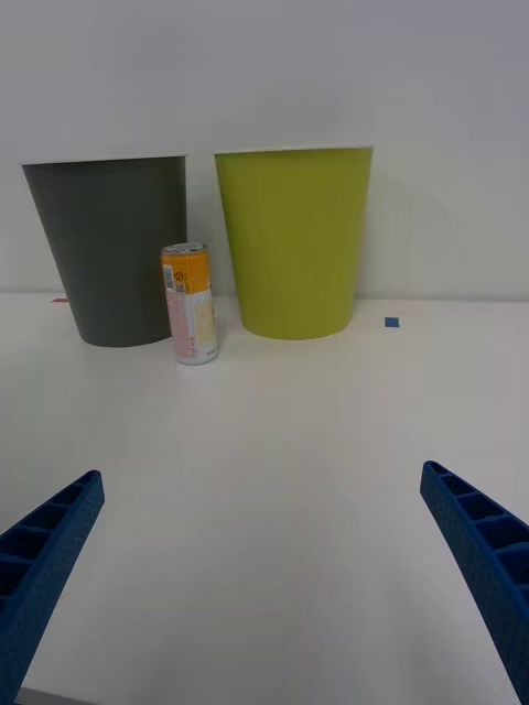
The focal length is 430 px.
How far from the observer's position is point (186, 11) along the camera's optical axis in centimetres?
57.7

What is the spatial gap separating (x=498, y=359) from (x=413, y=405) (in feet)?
0.512

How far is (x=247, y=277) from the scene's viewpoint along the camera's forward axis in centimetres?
56.0

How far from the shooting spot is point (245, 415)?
412mm

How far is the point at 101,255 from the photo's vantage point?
50.9 centimetres

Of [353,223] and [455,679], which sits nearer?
[455,679]

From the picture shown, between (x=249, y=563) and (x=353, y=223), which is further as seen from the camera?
(x=353, y=223)

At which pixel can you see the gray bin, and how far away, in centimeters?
(109,248), 50.6 centimeters

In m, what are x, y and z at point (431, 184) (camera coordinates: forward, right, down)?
(0.621, 0.244, -0.245)

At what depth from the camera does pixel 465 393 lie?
0.428m

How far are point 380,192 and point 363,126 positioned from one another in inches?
3.72

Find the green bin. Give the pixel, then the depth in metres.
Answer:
[294,237], 0.504 metres

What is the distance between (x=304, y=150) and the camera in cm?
45.2

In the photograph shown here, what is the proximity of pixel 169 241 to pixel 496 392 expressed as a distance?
41.0cm

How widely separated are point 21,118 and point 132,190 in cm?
37.1

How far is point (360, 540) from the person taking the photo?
27.4cm

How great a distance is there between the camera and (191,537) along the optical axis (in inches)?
11.11

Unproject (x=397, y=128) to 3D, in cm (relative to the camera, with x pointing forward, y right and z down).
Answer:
(59.5, 18.6, -31.3)

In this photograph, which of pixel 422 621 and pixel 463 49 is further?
pixel 463 49

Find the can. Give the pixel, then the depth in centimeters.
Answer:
(190, 303), 47.8 centimeters
